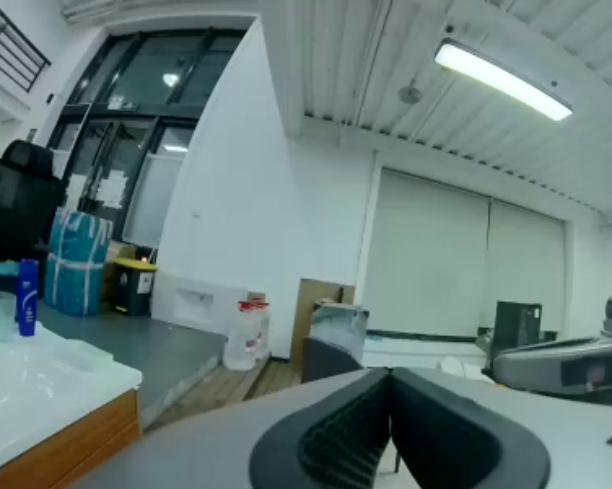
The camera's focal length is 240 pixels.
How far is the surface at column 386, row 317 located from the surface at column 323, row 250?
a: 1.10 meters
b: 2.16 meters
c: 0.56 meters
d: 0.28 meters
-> a: 1.10 meters
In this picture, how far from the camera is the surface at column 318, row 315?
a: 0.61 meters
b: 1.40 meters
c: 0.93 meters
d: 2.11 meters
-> d: 2.11 meters
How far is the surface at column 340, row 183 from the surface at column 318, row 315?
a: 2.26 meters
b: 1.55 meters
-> b: 1.55 meters
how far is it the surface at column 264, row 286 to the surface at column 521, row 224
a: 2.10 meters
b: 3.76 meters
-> b: 3.76 meters
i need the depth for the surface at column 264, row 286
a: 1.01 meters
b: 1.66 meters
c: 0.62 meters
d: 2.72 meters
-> d: 2.72 meters
